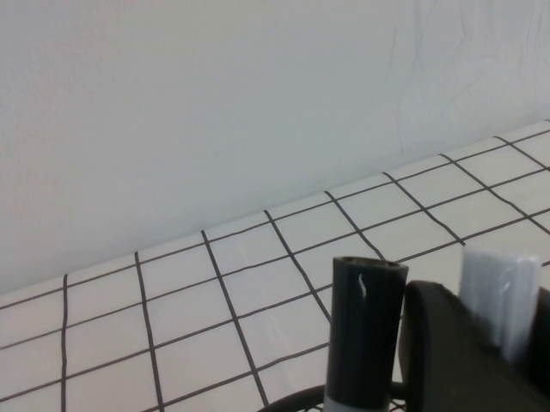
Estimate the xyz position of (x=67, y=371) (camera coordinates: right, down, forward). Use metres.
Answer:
(-0.115, 0.091, 0.300)

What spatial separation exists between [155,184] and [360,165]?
0.157 meters

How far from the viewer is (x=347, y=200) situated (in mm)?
393

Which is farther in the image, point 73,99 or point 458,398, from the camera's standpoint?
point 73,99

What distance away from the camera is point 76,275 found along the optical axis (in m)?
0.374

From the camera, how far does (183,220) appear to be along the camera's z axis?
38.3 centimetres

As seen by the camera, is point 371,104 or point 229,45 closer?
point 229,45

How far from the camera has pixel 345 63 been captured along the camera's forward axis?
353 millimetres

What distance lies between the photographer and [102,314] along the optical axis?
334mm

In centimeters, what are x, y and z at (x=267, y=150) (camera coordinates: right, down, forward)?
(-0.1, -4.5, 37.2)

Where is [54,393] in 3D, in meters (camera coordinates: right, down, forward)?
(-0.117, 0.099, 0.287)

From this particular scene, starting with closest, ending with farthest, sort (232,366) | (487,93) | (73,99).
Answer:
(232,366), (73,99), (487,93)

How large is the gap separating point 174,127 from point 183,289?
0.107 metres

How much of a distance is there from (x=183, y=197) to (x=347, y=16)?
16.4 cm

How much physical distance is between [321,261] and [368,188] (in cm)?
9.0

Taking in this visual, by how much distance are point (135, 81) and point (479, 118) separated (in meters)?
0.265

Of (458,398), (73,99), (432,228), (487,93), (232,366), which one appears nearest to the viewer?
(458,398)

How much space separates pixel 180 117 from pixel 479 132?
9.52 inches

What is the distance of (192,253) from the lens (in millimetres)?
373

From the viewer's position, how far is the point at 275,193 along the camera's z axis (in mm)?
396

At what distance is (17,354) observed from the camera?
1.043 feet

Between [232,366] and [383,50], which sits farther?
[383,50]

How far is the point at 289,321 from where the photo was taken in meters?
0.302
